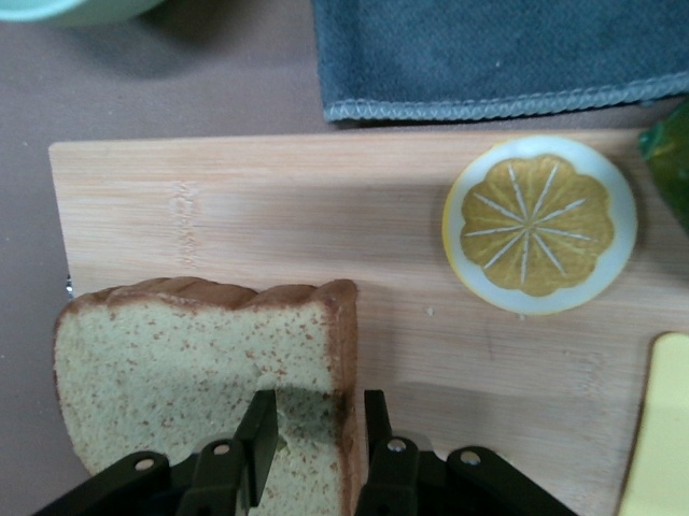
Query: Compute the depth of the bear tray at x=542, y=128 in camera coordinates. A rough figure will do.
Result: no bear tray visible
